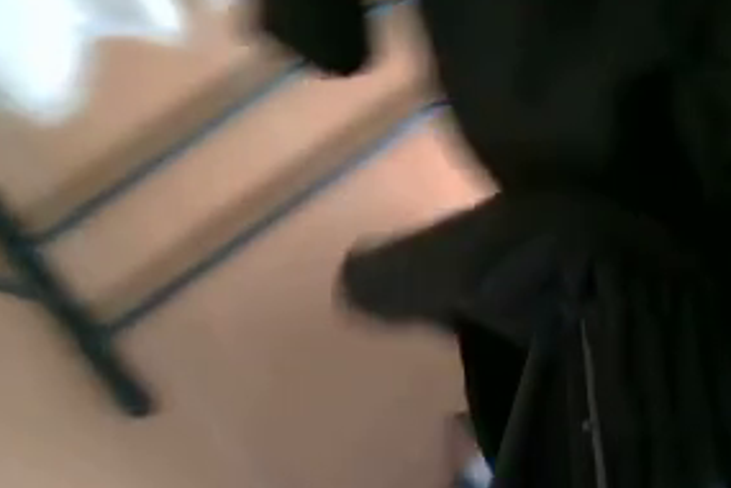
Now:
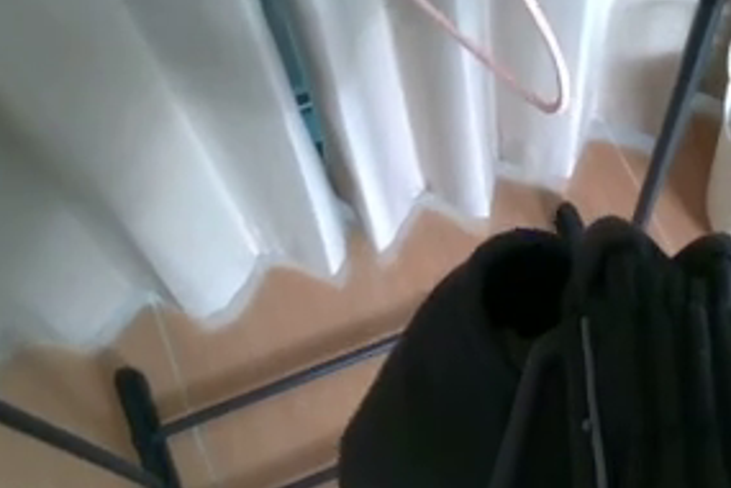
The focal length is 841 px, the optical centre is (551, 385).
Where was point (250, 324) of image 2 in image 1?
[94, 106]
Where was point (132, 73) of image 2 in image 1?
out of view
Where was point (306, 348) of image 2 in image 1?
[166, 119]
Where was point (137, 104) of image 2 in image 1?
out of view
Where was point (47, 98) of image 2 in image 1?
out of view
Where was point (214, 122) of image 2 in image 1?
out of view
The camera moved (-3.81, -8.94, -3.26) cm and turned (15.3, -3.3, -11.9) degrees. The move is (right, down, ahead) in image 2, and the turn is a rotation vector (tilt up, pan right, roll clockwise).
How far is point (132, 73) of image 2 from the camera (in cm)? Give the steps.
In image 1: out of view, so can't triangulate
Depth ~ 89.8 cm
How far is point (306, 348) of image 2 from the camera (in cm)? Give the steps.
In image 1: (166, 119)
Lens distortion: small
Without the rotation = (166, 119) rotated by (-15.3, 3.3, 11.9) degrees = (278, 291)
Disparity in y = 291 - 348 = -57 px
Pixels from centre = 291 - 385 = -94 px
Depth = (focal length * move down - pixels from centre * move ahead) / disparity = (841 * (-8.94) - (-94) * (-3.26)) / (-57) = (-7518.54 - 306.44) / (-57) = -7824.98 / (-57) = 137.3 cm
